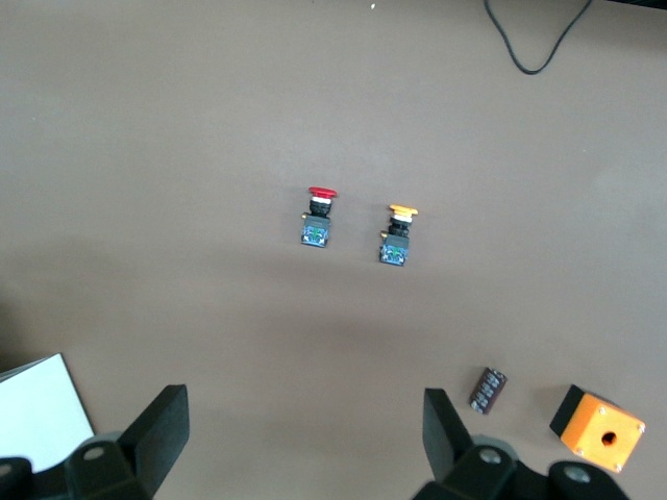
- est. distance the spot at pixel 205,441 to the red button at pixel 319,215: 39 centimeters.
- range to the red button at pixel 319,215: 55 centimeters.
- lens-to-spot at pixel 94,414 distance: 61 centimeters.
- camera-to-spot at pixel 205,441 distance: 61 centimeters.
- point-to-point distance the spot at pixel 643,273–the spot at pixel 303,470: 58 centimeters.
